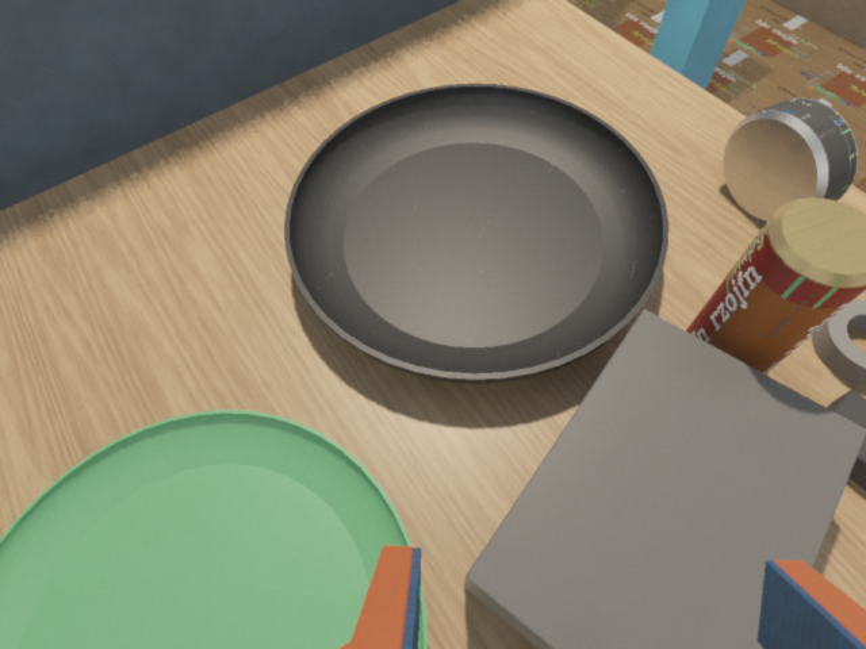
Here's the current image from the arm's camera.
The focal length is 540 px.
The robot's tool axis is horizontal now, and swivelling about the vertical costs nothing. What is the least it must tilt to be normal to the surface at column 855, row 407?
90 deg
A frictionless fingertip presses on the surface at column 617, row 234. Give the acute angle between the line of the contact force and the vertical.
22 deg
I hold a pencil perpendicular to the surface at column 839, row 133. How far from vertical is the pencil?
24 deg
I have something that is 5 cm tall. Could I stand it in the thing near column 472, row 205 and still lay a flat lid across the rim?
nope
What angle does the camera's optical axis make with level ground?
60 deg
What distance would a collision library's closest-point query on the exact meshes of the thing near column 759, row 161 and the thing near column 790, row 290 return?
9 cm
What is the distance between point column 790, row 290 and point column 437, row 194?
27 cm
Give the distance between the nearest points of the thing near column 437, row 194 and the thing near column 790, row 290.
3 cm
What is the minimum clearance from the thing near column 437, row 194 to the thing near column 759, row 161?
6 cm
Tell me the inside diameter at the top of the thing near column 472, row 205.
27 cm
